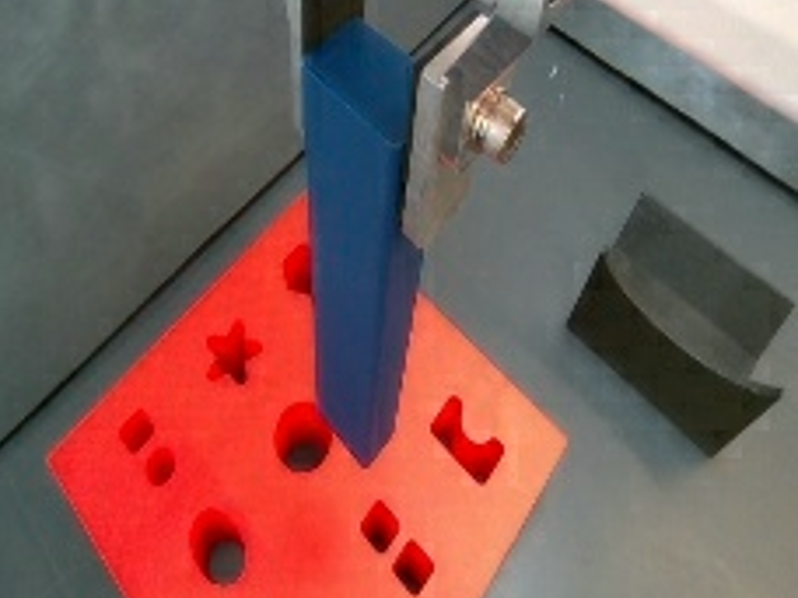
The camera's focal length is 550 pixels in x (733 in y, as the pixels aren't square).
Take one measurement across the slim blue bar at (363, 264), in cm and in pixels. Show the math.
Actual size ≈ 14.3 cm
Edges: (355, 22), (371, 459)
Size in pixels = sqrt((371 - 355)^2 + (459 - 22)^2) = 437 px
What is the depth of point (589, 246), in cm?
46.3
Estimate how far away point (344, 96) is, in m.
0.13
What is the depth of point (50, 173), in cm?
39.1
